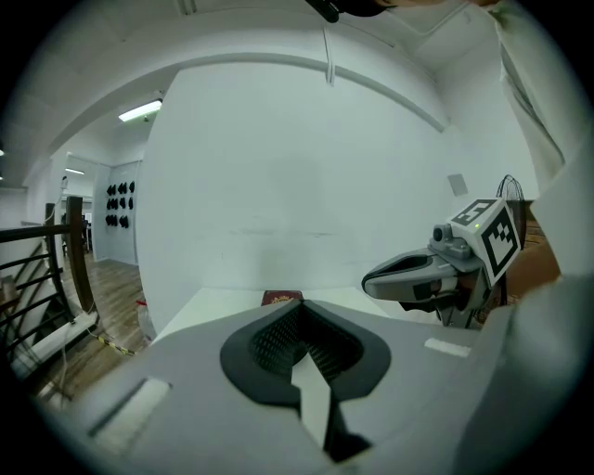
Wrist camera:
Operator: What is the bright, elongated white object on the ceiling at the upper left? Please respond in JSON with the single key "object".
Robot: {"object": "ceiling light"}
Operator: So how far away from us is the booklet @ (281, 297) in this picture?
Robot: 50.4 cm
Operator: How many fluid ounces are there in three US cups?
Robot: Three US cups contain 24 US fluid ounces.
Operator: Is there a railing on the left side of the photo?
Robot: Yes, there is.
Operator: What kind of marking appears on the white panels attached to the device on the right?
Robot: The white panels bear black-and-white square marker patterns made up of blocky shapes.
